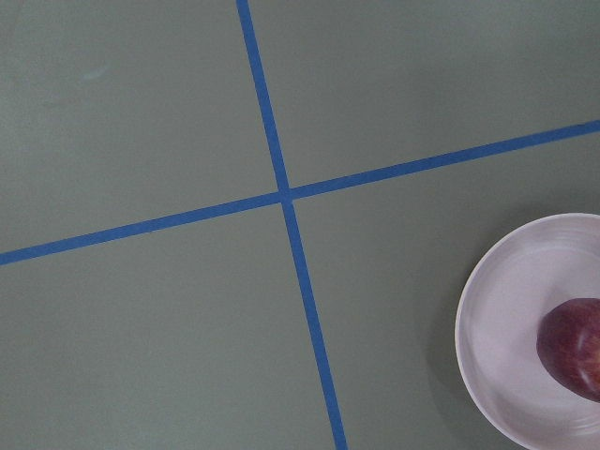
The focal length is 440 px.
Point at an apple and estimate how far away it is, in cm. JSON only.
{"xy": [569, 328], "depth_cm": 32.6}
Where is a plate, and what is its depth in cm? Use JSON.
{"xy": [545, 264], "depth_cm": 37.4}
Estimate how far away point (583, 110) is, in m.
0.384
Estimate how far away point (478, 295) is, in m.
0.372
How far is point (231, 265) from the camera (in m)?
0.384
